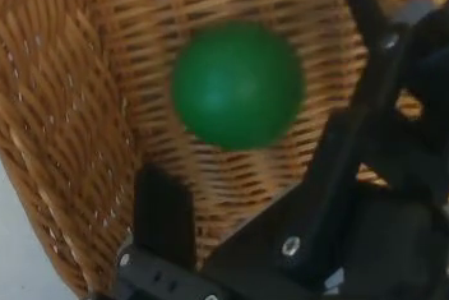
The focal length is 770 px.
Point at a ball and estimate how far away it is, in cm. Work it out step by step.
Location: (239, 84)
Opposite edges: (181, 48), (292, 122)
Apparent span = √((292 - 181)² + (122 - 48)²) = 133 px
Actual span ≈ 4.5 cm
Distance from the camera = focal length × actual span / apparent span = 770 × 4.5 / 133 = 26.1 cm
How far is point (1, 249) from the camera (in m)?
0.382
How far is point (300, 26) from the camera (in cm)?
26.9
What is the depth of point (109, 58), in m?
0.283
